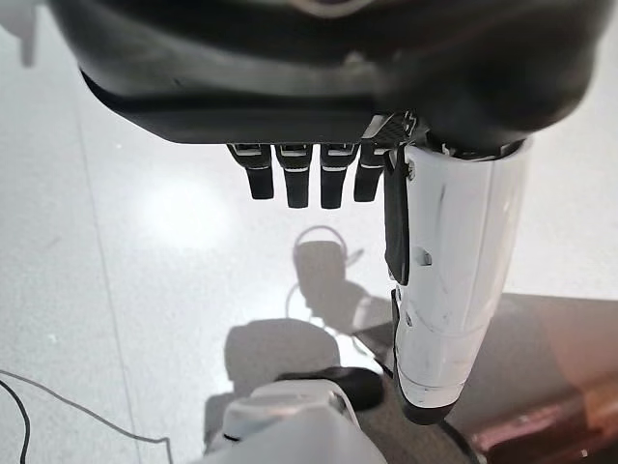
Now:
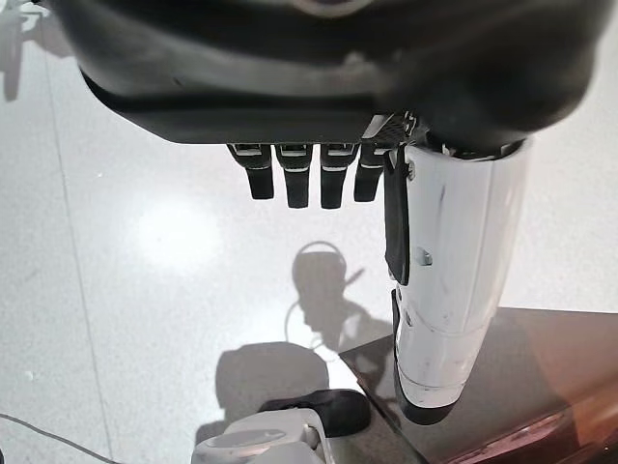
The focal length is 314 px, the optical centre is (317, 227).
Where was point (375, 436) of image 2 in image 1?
[386, 414]
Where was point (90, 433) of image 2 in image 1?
[111, 396]
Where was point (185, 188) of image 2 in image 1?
[204, 162]
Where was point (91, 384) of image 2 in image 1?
[112, 350]
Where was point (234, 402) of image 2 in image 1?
[249, 373]
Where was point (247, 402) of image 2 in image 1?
[263, 374]
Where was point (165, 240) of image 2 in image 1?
[184, 213]
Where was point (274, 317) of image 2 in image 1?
[286, 295]
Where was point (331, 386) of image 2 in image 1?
[342, 363]
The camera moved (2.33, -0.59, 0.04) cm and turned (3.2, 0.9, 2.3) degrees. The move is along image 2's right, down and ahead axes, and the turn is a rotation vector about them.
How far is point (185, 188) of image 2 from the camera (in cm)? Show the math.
Match in image 1: (204, 162)
Lens distortion: small
With the camera's turn undone = (204, 162) rotated by (-3.2, -0.9, -2.3) degrees = (197, 184)
Shift in x = 197 - 185 = 12 px
Pixels from centre = 197 - 317 = -120 px
Depth = (focal length · move right - pixels from centre · move ahead) / shift = (314 · 2.33 - (-120) · 0.04) / 12 = (731.62 - (-4.8)) / 12 = 736.42 / 12 = 61.4 cm
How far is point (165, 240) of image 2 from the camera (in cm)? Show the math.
Match in image 1: (184, 213)
Lens distortion: small
With the camera's turn undone = (184, 213) rotated by (-3.2, -0.9, -2.3) degrees = (178, 236)
Shift in x = 178 - 165 = 13 px
Pixels from centre = 178 - 317 = -139 px
Depth = (focal length · move right - pixels from centre · move ahead) / shift = (314 · 2.33 - (-139) · 0.04) / 13 = (731.62 - (-5.56)) / 13 = 737.18 / 13 = 56.7 cm
